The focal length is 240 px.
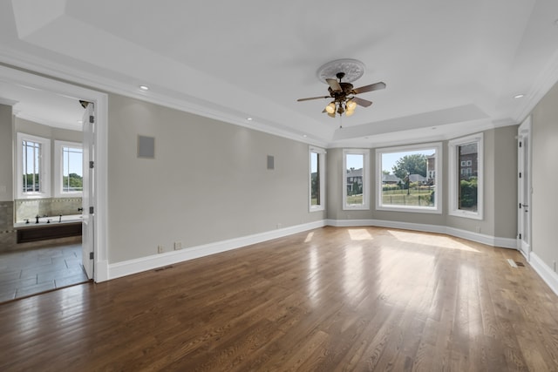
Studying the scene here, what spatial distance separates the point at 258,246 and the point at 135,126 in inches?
123

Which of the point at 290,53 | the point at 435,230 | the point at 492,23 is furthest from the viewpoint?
the point at 435,230

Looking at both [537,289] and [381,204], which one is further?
[381,204]

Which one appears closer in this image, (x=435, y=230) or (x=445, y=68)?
(x=445, y=68)

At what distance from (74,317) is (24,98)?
431 cm

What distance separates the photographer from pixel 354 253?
182 inches

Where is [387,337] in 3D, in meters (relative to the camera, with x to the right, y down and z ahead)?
(0.93, 1.29, 2.06)

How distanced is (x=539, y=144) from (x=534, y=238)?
151 centimetres

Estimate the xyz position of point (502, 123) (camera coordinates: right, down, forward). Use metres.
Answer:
(4.58, -1.29, 4.95)

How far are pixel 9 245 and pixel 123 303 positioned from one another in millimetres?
3956

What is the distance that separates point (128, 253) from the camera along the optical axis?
3492 millimetres

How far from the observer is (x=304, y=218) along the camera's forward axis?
6871mm

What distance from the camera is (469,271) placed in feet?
11.9

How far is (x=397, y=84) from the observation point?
12.6ft

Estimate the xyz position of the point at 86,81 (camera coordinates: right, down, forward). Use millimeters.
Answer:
(-2446, -1331, 3074)

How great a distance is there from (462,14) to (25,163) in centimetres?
819

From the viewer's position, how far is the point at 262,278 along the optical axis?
3.41m

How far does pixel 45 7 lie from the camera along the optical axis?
224 cm

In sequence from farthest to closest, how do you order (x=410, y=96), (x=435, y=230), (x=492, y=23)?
(x=435, y=230)
(x=410, y=96)
(x=492, y=23)

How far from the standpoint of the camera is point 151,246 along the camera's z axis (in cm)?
372

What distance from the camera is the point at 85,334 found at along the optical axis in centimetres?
210

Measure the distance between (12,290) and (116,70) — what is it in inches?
117
